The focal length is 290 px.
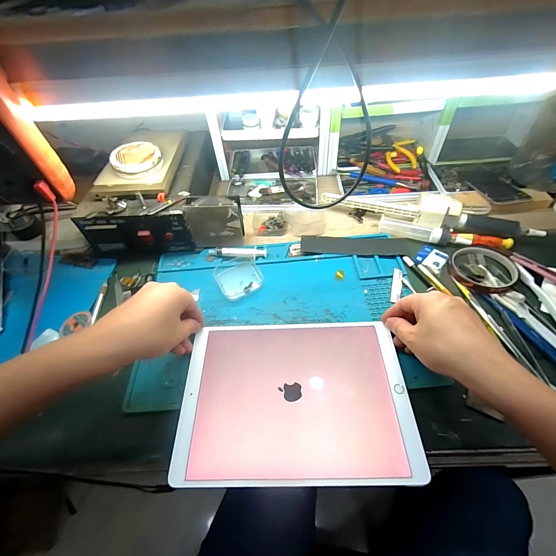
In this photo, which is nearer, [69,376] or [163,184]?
[69,376]

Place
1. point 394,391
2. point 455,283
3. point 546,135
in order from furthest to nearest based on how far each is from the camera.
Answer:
point 546,135
point 455,283
point 394,391

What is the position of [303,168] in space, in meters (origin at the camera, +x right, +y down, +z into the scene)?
(0.051, -0.225, 0.589)

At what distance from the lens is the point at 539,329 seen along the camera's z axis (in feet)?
1.162

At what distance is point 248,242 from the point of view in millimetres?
494

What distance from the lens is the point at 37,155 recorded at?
1.022 ft

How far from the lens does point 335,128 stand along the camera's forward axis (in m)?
0.526

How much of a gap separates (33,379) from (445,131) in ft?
2.212

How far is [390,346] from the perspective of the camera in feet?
1.152

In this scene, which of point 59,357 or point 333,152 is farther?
point 333,152

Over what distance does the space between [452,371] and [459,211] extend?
296 millimetres

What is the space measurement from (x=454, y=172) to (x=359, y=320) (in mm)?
404

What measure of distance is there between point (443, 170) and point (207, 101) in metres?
0.474

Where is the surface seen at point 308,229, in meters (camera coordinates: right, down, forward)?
(0.051, -0.081, 0.484)

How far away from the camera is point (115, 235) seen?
441 mm

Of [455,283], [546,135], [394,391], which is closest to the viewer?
[394,391]

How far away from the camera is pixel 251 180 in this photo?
599mm

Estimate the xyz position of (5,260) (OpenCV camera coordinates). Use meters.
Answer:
(-0.444, -0.028, 0.468)

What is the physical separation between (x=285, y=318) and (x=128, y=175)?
0.318 metres

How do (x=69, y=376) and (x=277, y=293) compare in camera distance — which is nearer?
(x=69, y=376)

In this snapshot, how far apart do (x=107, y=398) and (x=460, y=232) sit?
0.549m

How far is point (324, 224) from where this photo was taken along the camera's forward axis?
49.0 centimetres

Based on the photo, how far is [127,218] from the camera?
0.421m
